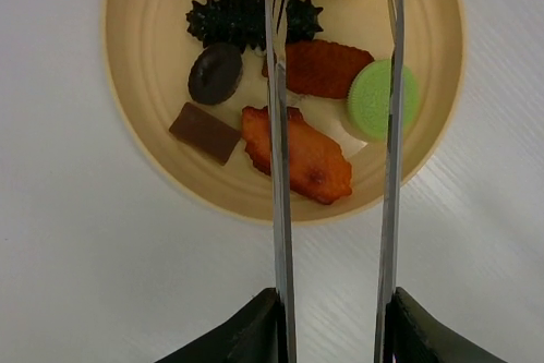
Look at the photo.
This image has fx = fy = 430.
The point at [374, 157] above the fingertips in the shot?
yes
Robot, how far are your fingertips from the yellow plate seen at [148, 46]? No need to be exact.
19 centimeters
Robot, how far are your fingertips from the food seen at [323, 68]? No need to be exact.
15 centimeters
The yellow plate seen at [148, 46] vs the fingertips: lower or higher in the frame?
higher
